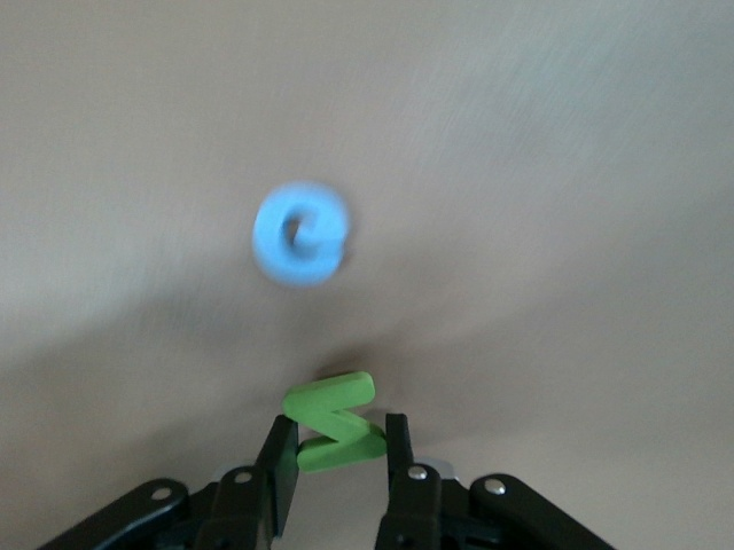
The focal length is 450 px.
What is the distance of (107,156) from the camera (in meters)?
0.156

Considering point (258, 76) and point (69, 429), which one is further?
point (69, 429)

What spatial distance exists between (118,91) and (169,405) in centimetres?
11.4

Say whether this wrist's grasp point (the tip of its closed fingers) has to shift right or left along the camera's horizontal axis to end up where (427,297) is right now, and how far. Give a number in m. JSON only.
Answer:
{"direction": "right", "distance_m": 0.031}

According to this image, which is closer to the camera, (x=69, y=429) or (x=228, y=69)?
(x=228, y=69)

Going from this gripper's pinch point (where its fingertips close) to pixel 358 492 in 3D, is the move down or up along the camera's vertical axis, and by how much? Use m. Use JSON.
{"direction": "down", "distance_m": 0.020}

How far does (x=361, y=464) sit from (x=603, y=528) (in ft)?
0.295

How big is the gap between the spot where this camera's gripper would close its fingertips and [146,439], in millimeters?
75

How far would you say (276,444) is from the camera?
0.137 meters

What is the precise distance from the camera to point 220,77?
149 millimetres

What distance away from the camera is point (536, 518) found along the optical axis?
96 millimetres

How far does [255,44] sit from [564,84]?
0.102 metres

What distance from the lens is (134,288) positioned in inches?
6.35

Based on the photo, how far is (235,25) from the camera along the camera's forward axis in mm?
147

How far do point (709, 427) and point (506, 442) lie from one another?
0.227ft

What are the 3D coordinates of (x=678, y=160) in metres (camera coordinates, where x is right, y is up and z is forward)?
(0.100, 0.037, 0.142)

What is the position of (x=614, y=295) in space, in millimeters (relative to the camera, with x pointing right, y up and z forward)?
(82, -6, 149)

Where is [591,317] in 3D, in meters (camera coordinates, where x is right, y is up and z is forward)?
(0.075, -0.014, 0.150)

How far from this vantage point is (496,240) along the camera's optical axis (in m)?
0.150

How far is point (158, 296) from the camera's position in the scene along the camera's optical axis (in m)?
0.161

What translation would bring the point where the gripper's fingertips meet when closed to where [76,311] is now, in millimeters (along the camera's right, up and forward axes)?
(-99, 47, 0)

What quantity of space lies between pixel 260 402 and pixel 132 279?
6.5cm

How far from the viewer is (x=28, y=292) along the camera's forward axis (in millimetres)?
165

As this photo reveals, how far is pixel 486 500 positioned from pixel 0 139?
19.7 centimetres
